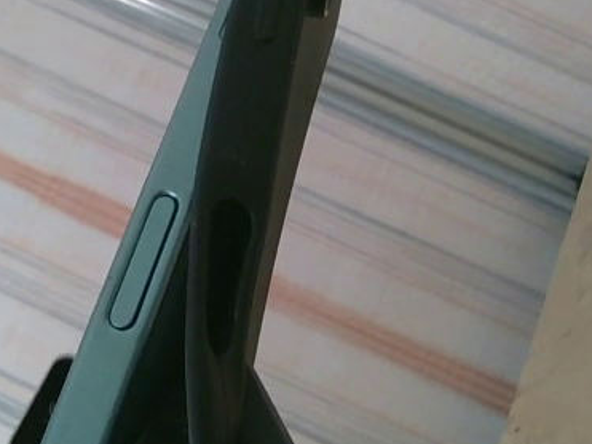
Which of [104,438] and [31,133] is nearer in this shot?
[104,438]

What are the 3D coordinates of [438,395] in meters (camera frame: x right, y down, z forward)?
(0.147, 0.181, 0.700)

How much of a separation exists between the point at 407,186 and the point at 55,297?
0.407 m

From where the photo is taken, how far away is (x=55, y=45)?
0.686 meters

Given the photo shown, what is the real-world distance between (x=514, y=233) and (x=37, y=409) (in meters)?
0.623

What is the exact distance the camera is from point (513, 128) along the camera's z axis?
720 mm

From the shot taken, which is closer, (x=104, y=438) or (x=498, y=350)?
(x=104, y=438)

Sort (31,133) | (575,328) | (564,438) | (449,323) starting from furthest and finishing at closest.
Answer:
(449,323)
(31,133)
(575,328)
(564,438)

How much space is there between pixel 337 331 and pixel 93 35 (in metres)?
0.432

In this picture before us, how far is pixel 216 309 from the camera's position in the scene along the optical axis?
7.6 centimetres

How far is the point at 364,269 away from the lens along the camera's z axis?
708 millimetres

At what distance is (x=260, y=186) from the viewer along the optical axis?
0.077 meters

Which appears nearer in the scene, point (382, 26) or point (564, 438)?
point (564, 438)

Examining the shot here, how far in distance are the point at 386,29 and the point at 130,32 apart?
0.958ft

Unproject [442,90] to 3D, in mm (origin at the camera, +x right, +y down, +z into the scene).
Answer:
(158, -145, 705)

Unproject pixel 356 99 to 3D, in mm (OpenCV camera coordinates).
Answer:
(68, -140, 724)

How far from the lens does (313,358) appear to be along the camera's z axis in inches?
26.92

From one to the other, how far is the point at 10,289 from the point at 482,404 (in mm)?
515

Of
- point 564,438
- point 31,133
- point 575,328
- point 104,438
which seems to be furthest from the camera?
point 31,133

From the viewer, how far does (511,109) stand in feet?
2.279

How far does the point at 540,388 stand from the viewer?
612 mm

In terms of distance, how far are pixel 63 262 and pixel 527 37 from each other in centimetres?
50.3

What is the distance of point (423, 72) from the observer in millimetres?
689
